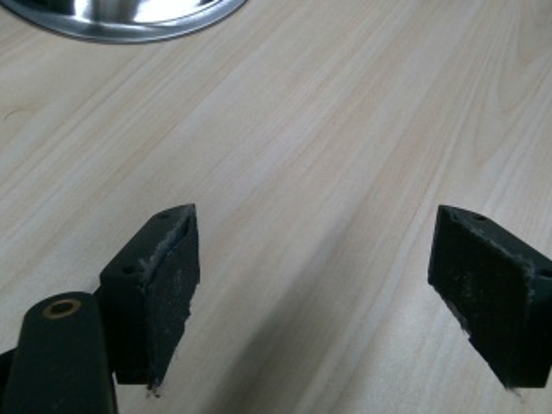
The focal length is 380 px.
depth of the spot at (282, 207)
Its depth is about 15.0 cm.
If I'm looking through this camera, how far away is the spot at (445, 261)?
Maybe 9.0 cm.
Which of these is closer to the viewer: the spot at (200, 366) or the spot at (388, 106)?
Should be the spot at (200, 366).
Depth estimate for the spot at (92, 152), please.
The spot at (92, 152) sits about 15.0 cm away.
